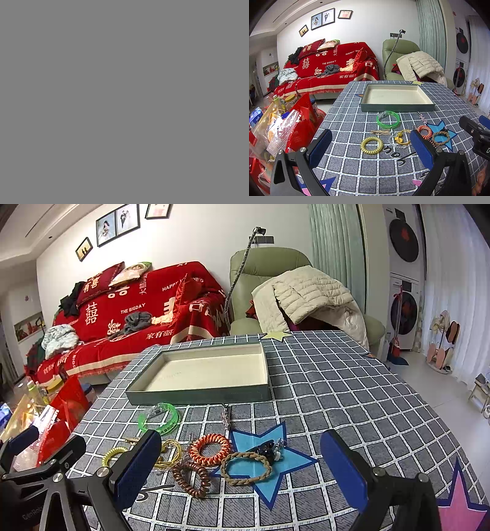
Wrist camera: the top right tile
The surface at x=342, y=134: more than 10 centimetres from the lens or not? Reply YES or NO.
YES
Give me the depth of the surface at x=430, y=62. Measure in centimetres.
74.9 centimetres
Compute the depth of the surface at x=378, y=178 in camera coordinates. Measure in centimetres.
14.2 centimetres
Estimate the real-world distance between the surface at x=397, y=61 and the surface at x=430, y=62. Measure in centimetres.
40.5 centimetres
